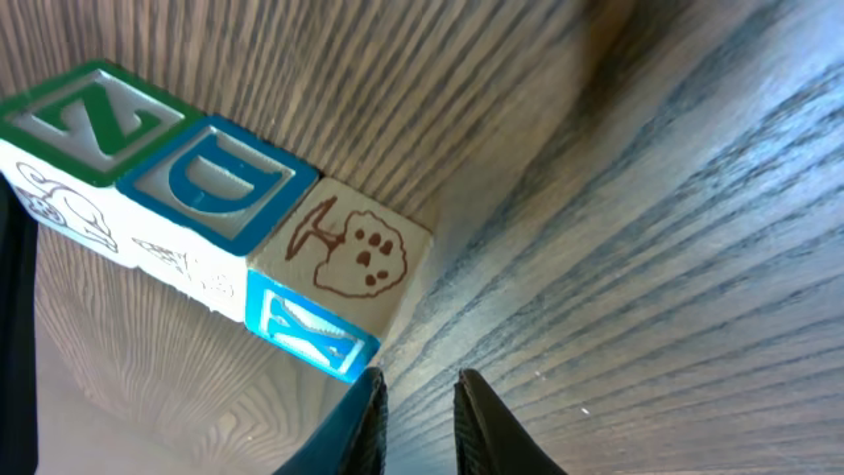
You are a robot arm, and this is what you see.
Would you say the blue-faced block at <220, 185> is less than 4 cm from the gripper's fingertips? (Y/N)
N
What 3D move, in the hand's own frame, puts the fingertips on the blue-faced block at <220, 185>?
4.1 cm left / 4.4 cm up / 1.4 cm forward
